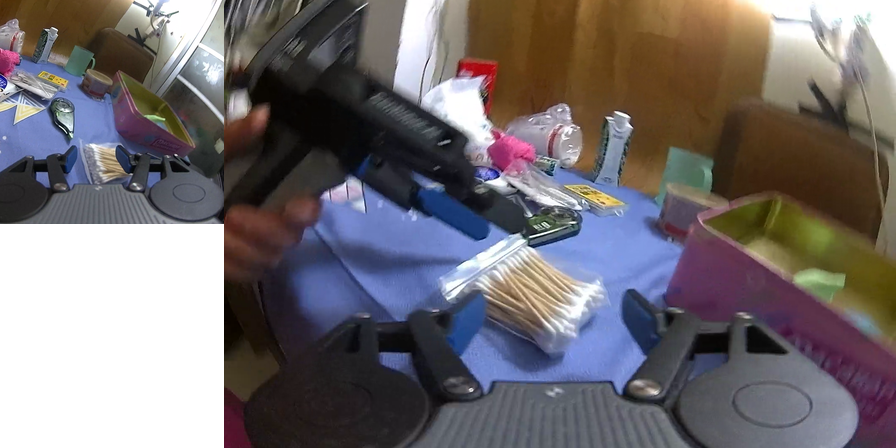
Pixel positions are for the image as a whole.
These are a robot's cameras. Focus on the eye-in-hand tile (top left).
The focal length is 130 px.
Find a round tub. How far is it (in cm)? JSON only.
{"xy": [96, 83], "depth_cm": 33.7}
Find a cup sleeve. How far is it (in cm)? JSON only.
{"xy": [4, 40], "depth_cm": 26.4}
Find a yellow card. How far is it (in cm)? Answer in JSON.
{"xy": [53, 80], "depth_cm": 29.1}
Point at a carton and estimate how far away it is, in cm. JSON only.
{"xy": [45, 46], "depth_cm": 33.7}
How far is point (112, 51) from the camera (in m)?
0.497
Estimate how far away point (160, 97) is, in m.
0.551
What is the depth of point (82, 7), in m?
0.352
